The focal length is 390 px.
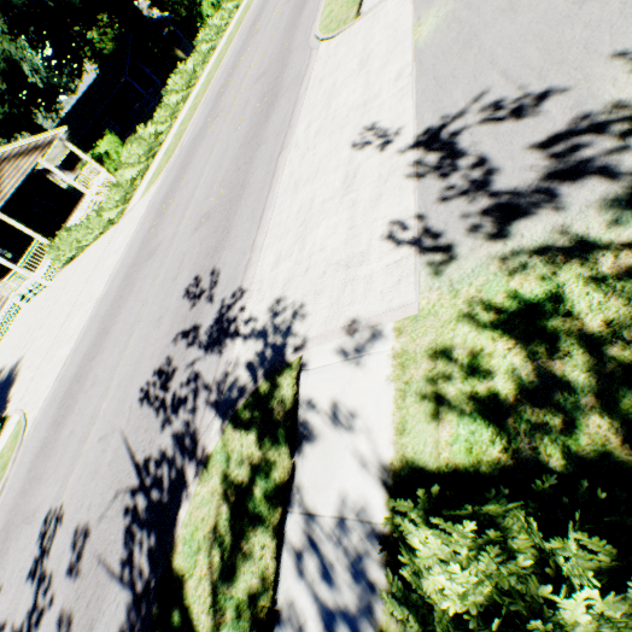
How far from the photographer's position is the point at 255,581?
161 inches

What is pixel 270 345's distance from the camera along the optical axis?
19.4 feet

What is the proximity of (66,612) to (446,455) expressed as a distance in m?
6.52

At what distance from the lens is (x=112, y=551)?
6.04 meters

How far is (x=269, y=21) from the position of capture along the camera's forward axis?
1981cm

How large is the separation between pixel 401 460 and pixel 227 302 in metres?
4.82

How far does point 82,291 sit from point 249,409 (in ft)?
48.8

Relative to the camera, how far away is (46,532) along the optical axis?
303 inches

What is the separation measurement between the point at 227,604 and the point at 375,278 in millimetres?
4085

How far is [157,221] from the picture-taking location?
14048 millimetres

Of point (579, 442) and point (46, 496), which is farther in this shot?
point (46, 496)

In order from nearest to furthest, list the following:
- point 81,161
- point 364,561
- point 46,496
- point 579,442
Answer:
point 579,442 < point 364,561 < point 46,496 < point 81,161

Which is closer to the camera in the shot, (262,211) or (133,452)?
(133,452)

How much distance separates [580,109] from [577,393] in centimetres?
338

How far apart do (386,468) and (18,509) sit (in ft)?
33.2

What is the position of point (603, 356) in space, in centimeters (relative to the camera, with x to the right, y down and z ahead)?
(226, 31, 324)

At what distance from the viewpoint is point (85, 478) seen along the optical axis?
778 centimetres

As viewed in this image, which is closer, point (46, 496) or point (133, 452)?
point (133, 452)

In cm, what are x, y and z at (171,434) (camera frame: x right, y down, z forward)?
(-247, 200, 652)

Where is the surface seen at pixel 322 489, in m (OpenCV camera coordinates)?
(0.05, 1.78, 4.12)

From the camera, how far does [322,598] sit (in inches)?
142

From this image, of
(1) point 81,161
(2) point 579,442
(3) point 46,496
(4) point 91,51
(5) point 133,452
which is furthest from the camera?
(4) point 91,51

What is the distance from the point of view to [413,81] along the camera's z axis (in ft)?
23.4
